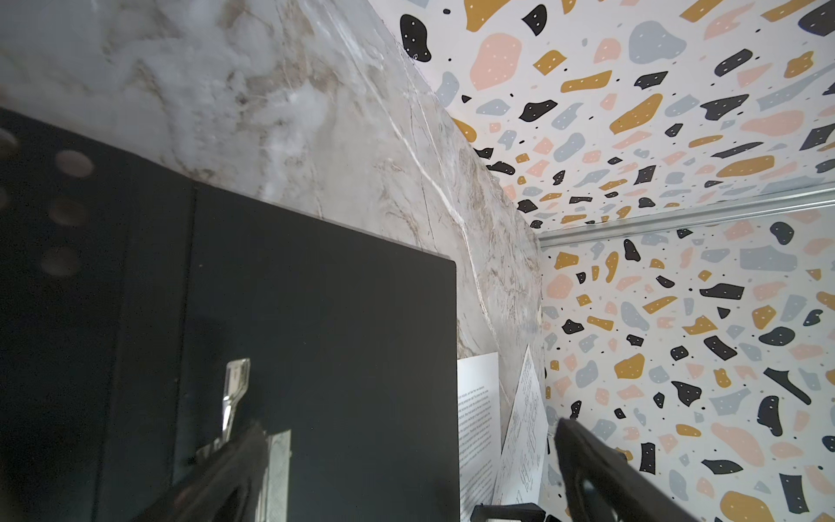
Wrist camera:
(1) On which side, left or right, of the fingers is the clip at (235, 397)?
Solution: left
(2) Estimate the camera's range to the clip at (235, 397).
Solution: 12.9 cm
